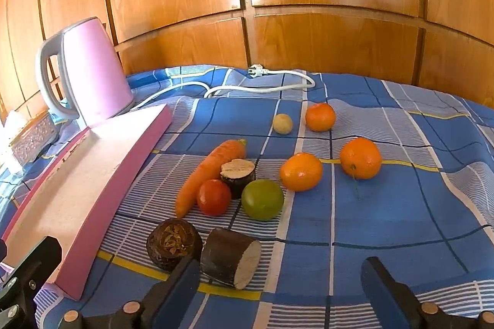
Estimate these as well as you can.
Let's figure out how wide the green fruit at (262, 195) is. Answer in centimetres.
~3.2 centimetres
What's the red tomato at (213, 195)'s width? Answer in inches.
~1.1 inches
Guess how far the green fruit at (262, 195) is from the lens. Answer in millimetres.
~178 millimetres
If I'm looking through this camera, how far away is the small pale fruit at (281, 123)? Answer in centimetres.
~28.4 centimetres
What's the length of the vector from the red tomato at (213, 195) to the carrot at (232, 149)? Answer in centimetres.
~6.4 centimetres
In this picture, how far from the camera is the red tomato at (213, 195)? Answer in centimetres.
~18.5 centimetres
